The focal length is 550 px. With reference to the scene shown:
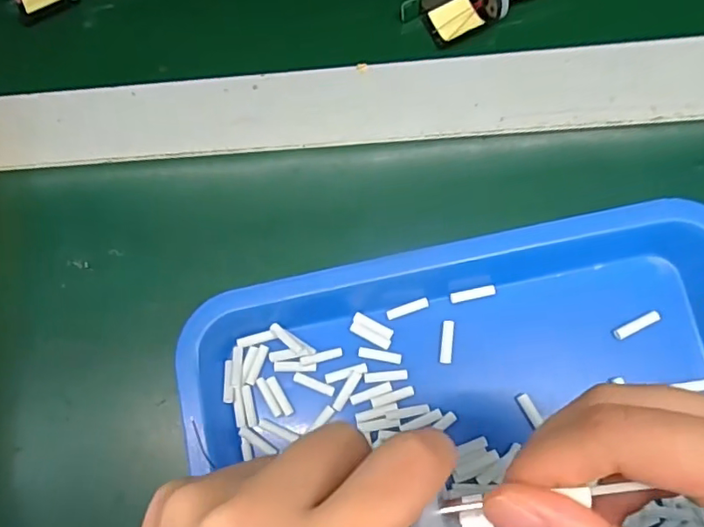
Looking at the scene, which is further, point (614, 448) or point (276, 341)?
point (276, 341)

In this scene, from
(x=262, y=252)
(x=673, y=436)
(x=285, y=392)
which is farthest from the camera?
(x=262, y=252)

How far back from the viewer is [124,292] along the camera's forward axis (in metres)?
0.31

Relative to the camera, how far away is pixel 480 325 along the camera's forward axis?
0.960ft

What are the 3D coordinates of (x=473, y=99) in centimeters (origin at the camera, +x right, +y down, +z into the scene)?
(6.8, -9.2, 33.2)

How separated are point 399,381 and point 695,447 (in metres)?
0.17

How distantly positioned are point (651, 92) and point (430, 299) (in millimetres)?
170

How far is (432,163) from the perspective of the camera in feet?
1.07

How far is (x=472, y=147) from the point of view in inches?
12.85

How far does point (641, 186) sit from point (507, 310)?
10.6 centimetres

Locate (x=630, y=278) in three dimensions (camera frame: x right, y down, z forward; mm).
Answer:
(143, 9, 299)

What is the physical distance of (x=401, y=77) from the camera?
335 millimetres

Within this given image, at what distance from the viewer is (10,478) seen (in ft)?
0.91

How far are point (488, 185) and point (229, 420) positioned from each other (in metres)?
0.20

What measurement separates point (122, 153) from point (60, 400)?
14.8 centimetres

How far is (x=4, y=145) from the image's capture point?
331 mm

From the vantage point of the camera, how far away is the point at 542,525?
133mm

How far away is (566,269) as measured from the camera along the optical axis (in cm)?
30.3

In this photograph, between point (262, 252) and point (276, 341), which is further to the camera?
point (262, 252)

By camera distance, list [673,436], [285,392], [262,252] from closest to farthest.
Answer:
1. [673,436]
2. [285,392]
3. [262,252]

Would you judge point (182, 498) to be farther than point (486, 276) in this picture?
No

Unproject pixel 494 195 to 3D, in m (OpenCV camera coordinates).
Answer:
(0.081, -0.038, 0.331)

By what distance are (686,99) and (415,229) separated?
16.1cm
